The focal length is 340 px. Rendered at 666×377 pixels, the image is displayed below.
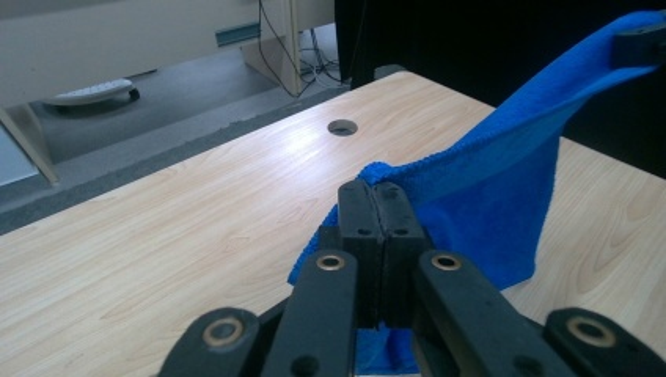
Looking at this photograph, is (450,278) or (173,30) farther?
(173,30)

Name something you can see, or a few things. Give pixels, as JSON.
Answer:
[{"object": "fabric", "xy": [439, 187]}]

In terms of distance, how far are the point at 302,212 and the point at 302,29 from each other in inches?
61.35

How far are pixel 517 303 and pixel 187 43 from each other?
4.990 ft

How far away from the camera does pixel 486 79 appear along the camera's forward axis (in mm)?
1314

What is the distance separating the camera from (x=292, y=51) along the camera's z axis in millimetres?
1715

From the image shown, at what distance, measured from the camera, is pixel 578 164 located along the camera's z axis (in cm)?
49.3

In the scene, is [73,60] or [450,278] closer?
[450,278]

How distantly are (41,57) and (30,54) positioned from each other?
2.7 cm

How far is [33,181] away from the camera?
1.276 m

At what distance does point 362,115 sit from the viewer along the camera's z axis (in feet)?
1.928

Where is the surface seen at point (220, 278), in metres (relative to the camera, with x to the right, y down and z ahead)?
(-0.117, 0.093, 0.352)

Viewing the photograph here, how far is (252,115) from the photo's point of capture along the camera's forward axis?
1.679m

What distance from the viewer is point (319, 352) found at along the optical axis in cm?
5.0

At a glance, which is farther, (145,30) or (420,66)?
(420,66)

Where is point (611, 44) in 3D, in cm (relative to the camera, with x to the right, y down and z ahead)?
(17.2, -8.9, 20.9)

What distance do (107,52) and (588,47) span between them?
1.483m

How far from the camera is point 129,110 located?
1695 millimetres
